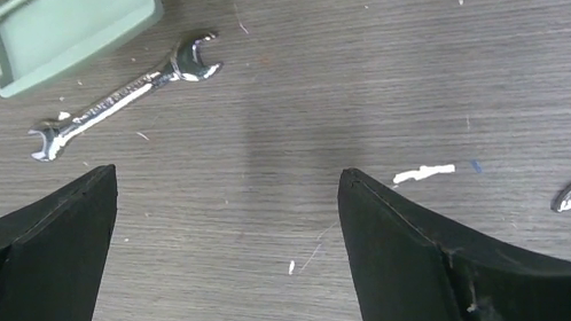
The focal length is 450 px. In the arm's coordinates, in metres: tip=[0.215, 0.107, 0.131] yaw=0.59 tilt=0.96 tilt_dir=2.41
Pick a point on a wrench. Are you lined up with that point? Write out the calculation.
Wrench: at (184, 63)
Going straight down, the gripper lands at: (298, 162)
Offset right in the image ≈ -0.071 m
Offset up in the image ≈ 0.062 m
Image right, in the arm's axes = (cos(yaw), sin(yaw)) = (cos(0.59), sin(0.59)) = (0.831, 0.556)
Image up, in the arm's axes = (-sin(yaw), cos(yaw)) = (-0.556, 0.831)
Move = offset right × image right + offset up × image up = -0.071 × (0.831, 0.556) + 0.062 × (-0.556, 0.831) = (-0.093, 0.012) m
Target = tip + move = (0.215, 0.107) + (-0.093, 0.012) = (0.122, 0.119) m
Distance to move = √((-0.093)² + 0.012²) = 0.094 m
Lined up (within 0.02 m)? 0.094 ≥ 0.02, so no
